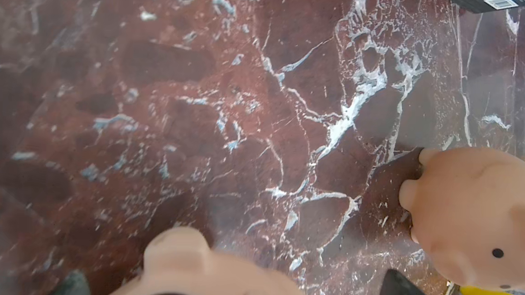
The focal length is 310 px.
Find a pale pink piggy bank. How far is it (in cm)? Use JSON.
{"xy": [480, 203], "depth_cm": 24.3}
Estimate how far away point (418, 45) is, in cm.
31.5
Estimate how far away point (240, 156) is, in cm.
19.3
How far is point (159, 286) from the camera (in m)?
0.118
